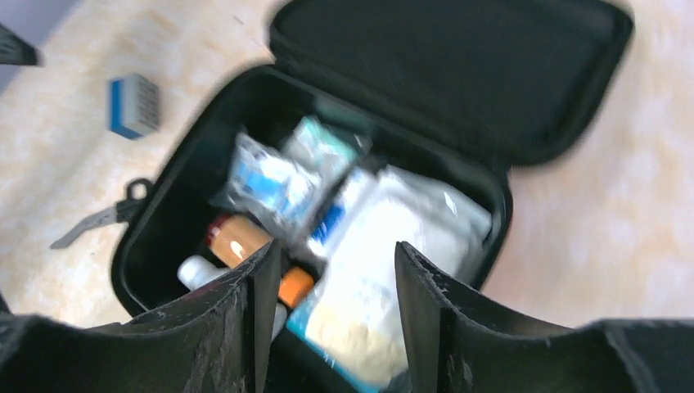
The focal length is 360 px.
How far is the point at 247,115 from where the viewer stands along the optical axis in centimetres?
32.9

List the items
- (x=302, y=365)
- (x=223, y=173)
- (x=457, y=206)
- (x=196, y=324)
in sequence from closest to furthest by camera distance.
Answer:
(x=196, y=324) → (x=457, y=206) → (x=302, y=365) → (x=223, y=173)

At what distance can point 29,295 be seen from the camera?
0.409 metres

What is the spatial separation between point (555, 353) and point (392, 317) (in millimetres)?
238

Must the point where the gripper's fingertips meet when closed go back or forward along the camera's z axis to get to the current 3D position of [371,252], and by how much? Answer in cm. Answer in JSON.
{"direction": "forward", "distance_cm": 12.4}

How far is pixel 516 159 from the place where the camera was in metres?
0.217

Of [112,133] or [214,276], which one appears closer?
[214,276]

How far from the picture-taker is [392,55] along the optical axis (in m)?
0.270

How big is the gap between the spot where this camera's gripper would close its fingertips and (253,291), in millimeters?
55

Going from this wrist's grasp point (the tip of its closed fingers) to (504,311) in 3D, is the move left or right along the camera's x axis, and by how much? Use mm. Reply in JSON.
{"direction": "right", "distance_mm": 39}

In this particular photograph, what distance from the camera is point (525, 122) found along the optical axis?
9.06 inches

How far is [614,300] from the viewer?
26.9 cm

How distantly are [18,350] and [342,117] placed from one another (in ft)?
0.893

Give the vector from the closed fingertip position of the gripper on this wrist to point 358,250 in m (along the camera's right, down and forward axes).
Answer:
(0.013, 0.020, 0.128)

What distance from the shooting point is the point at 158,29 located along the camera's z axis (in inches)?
17.87

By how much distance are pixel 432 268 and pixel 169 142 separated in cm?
38.8

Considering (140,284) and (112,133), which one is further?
(112,133)

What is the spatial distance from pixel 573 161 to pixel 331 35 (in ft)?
0.749

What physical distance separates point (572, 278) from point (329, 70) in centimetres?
25.1

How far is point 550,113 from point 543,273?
0.130 meters

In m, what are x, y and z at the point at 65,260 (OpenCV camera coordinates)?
(-0.329, 0.072, 0.408)

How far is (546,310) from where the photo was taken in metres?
0.279

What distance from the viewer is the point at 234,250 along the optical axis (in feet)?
0.996

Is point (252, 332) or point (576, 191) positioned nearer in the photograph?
point (252, 332)

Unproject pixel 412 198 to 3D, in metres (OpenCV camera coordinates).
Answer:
(0.051, 0.000, 0.281)

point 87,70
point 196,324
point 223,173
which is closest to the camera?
point 196,324

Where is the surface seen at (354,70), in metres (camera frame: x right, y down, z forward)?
(0.005, -0.094, 0.260)
